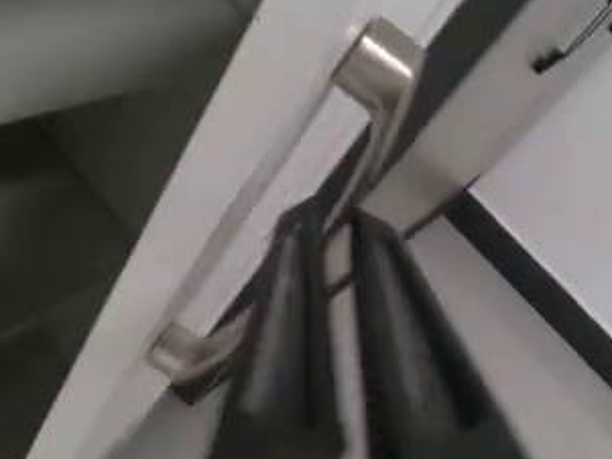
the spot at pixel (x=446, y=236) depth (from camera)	120.5 cm.
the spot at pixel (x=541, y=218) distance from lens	116.4 cm.
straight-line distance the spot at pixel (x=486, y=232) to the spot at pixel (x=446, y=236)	8.0 cm.
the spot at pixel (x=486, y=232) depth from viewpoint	122.2 cm.
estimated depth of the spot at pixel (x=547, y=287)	119.9 cm.
